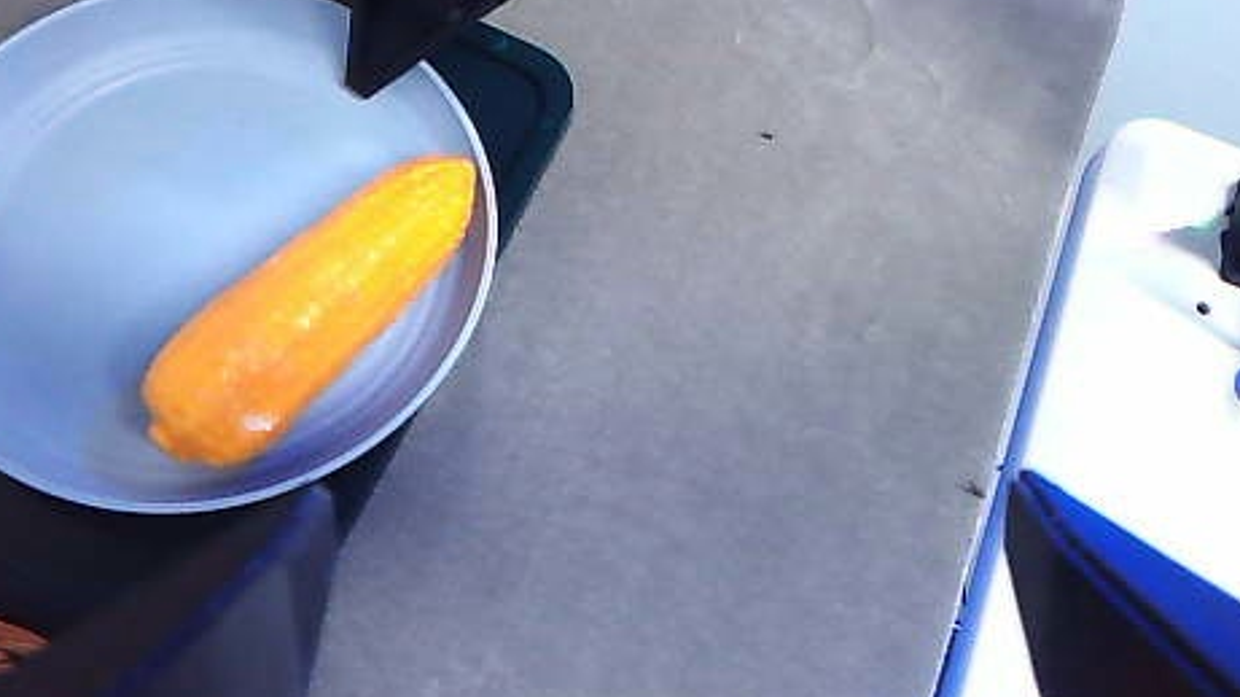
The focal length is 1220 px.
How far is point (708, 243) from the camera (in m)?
0.492
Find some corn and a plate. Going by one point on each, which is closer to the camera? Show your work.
Corn: pixel (307, 310), depth ~ 40.2 cm
Plate: pixel (65, 165), depth ~ 45.1 cm
Comparison: 40.2 < 45.1
Closer to the camera: corn
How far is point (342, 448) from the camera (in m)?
0.400
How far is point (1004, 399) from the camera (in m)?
0.482
